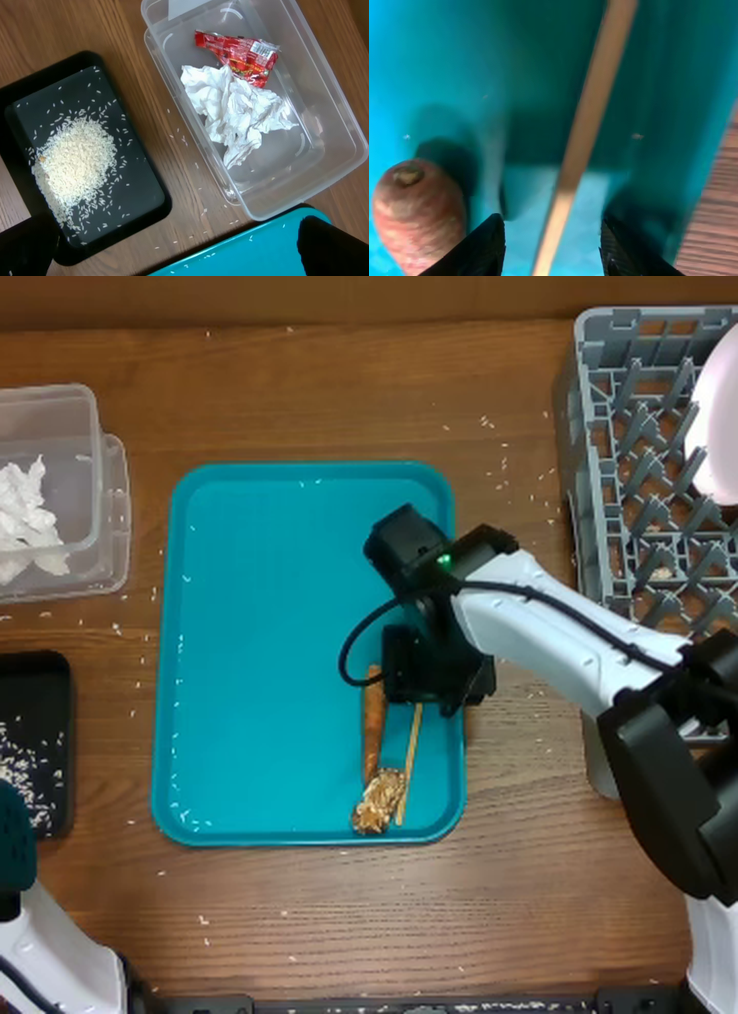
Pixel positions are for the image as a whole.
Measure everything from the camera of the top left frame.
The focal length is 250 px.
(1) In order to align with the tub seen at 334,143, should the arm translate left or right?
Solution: right
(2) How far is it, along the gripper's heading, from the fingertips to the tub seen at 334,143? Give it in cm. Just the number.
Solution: 27.0
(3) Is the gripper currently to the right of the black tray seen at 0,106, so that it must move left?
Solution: yes
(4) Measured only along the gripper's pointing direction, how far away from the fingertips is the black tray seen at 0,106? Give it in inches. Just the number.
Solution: 11.3
